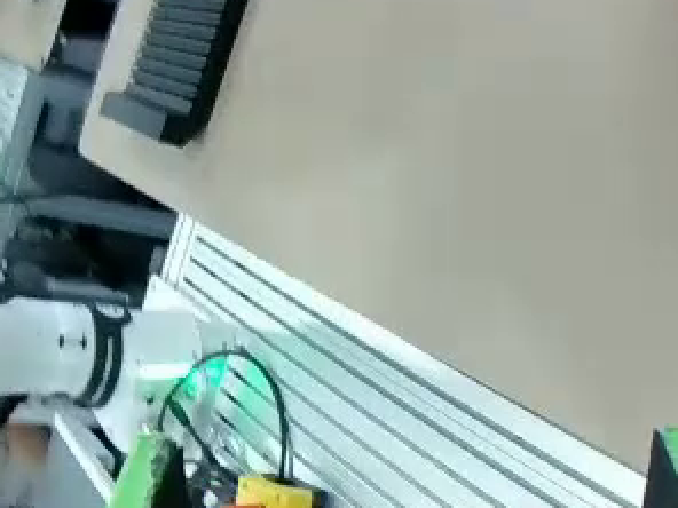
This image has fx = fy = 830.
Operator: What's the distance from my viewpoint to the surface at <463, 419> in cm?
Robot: 71.9 centimetres
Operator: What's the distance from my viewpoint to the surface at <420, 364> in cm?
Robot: 76.8 centimetres
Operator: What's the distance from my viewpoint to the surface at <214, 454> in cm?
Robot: 99.5 centimetres
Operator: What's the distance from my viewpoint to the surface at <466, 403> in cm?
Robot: 72.1 centimetres
